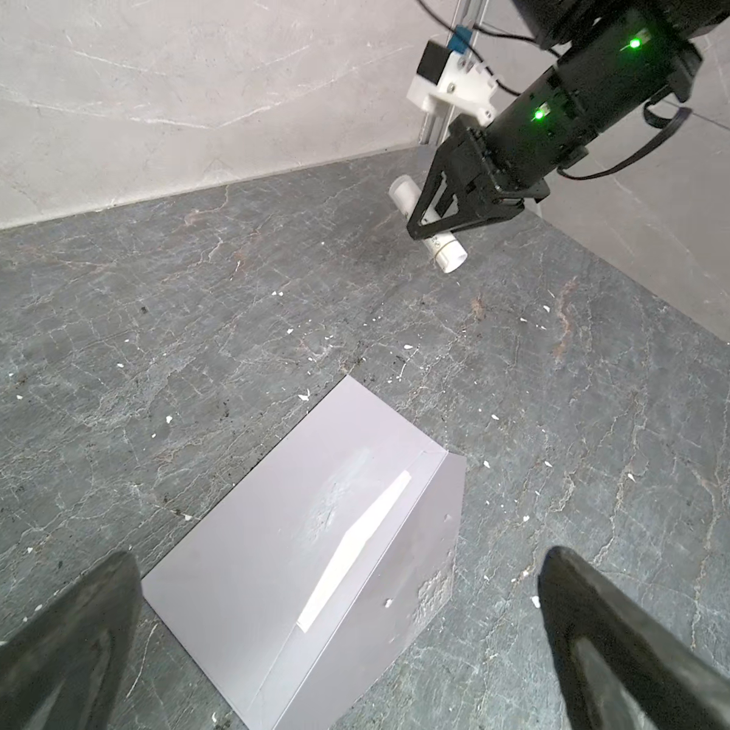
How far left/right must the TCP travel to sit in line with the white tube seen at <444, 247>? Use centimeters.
10.3 cm right
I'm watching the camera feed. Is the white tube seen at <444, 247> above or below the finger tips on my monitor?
above
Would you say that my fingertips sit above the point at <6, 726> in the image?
yes
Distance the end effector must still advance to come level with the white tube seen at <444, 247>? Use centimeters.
around 31.8 cm
